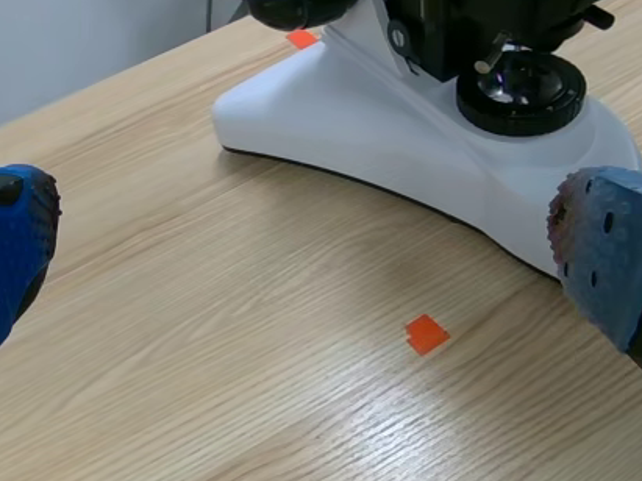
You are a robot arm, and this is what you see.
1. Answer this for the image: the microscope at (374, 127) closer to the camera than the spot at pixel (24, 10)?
Yes
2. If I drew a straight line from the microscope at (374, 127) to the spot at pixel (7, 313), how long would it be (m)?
0.298m
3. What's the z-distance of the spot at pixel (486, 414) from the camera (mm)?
309mm
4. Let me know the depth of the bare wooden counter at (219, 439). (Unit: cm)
31.5cm
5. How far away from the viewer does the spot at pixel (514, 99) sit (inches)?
12.8in
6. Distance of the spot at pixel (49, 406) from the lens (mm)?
338mm
